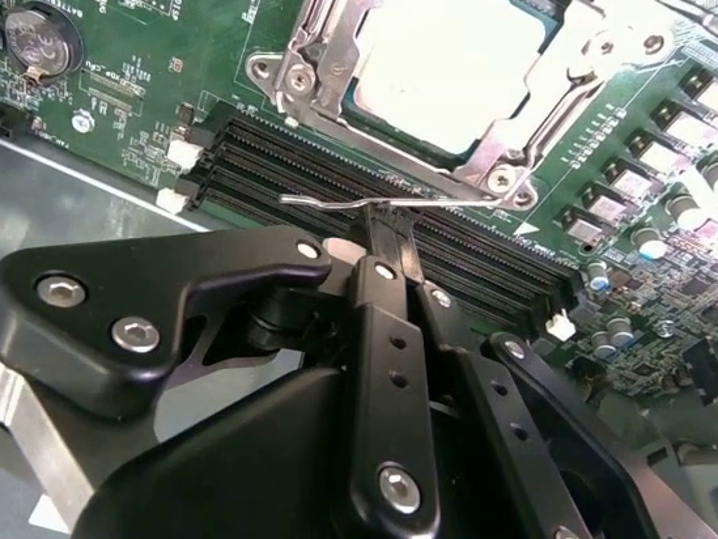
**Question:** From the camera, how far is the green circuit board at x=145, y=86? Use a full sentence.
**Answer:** Along the camera's viewing axis, the green circuit board at x=145, y=86 is 16.5 centimetres out.

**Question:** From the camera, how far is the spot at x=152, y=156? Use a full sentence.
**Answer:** Along the camera's viewing axis, the spot at x=152, y=156 is 18.2 centimetres out.

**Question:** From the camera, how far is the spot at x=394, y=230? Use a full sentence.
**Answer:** Along the camera's viewing axis, the spot at x=394, y=230 is 15.4 centimetres out.

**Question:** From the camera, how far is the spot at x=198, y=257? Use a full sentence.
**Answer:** Along the camera's viewing axis, the spot at x=198, y=257 is 9.6 centimetres out.

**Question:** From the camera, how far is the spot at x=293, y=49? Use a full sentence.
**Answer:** Along the camera's viewing axis, the spot at x=293, y=49 is 14.6 centimetres out.

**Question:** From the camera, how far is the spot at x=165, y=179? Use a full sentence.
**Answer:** Along the camera's viewing axis, the spot at x=165, y=179 is 18.9 centimetres out.

